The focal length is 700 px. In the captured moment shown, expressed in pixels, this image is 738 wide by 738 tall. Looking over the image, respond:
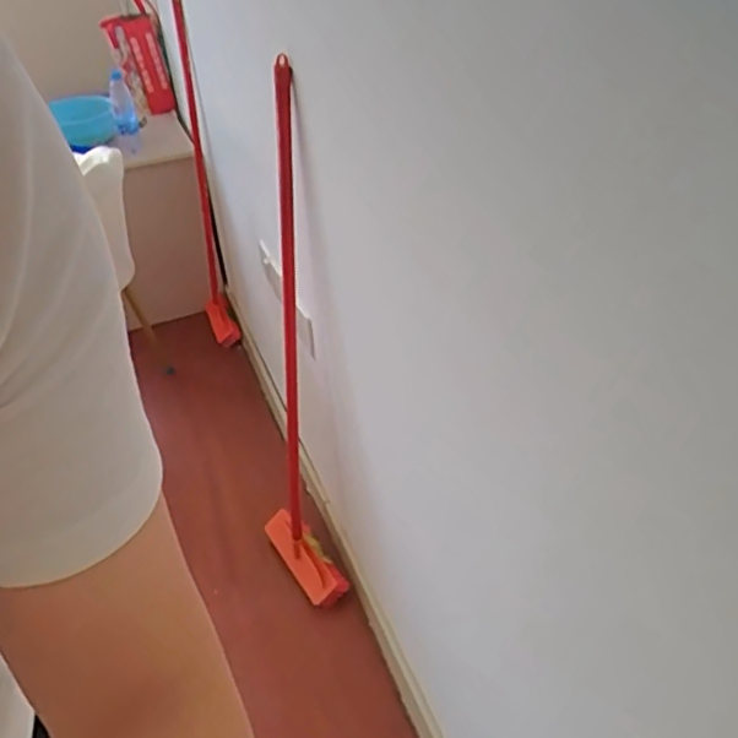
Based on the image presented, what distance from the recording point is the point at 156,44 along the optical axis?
2.234 metres

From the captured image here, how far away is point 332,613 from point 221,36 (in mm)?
1314

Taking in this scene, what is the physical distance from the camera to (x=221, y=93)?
1.721 metres

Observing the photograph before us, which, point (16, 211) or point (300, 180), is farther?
point (300, 180)

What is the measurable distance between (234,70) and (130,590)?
5.093 ft

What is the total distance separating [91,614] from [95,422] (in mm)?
81

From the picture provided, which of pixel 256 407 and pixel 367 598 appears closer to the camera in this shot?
pixel 367 598

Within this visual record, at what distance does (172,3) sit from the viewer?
5.745ft

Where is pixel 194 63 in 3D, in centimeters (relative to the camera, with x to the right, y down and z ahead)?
(-44.2, -77.4, 177.8)

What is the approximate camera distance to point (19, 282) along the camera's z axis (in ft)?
0.713

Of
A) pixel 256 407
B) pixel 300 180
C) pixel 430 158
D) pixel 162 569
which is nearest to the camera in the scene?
pixel 162 569

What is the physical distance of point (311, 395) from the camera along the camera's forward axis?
1450mm

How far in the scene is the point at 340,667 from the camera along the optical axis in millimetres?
1366

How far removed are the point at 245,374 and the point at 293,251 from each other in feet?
3.450

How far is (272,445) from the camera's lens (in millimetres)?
1848

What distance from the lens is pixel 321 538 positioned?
62.65 inches

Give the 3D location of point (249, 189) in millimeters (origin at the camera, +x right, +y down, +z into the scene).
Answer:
(-297, -446, 1743)

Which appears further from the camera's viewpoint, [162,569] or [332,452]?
[332,452]

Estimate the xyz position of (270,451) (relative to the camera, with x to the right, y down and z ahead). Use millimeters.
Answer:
(-256, 215, 1825)

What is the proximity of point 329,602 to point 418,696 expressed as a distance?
0.984ft

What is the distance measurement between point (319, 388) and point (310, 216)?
39.7 centimetres

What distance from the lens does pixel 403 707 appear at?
1.265m

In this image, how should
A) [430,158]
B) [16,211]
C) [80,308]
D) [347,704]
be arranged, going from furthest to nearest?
[347,704] → [430,158] → [80,308] → [16,211]
